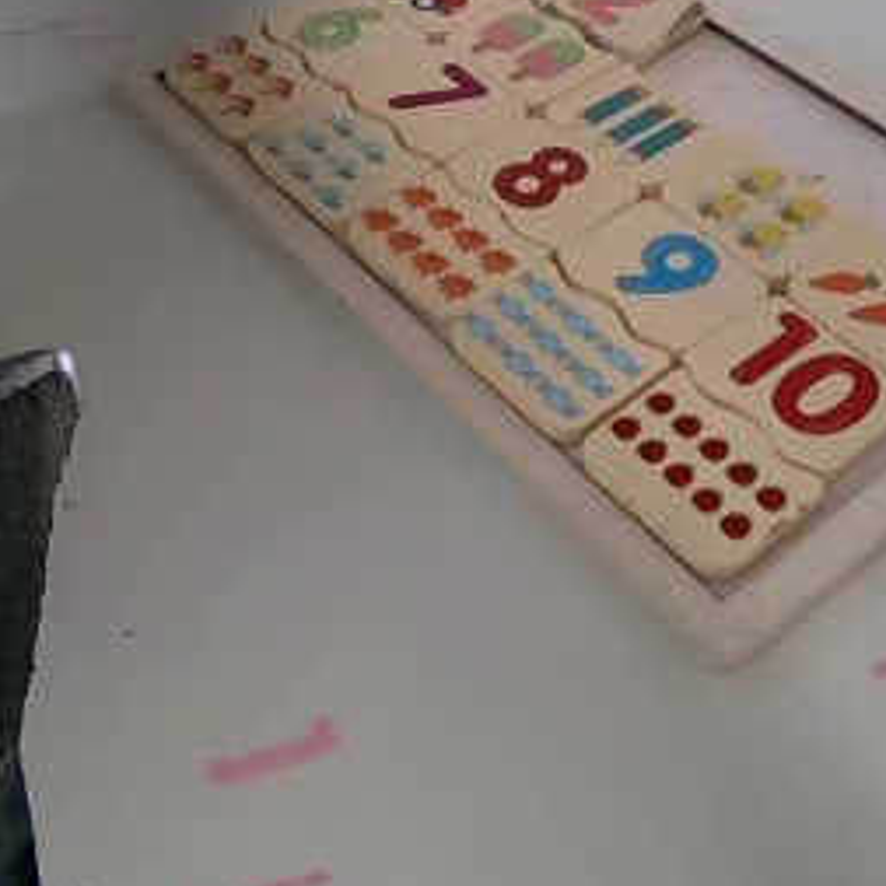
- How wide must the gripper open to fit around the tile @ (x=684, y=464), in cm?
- 3.6 cm
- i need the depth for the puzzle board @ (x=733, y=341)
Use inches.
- 10.1 in
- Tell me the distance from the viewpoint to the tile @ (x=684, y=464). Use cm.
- 23.9 cm
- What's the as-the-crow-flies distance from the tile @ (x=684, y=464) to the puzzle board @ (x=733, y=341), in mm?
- 30 mm
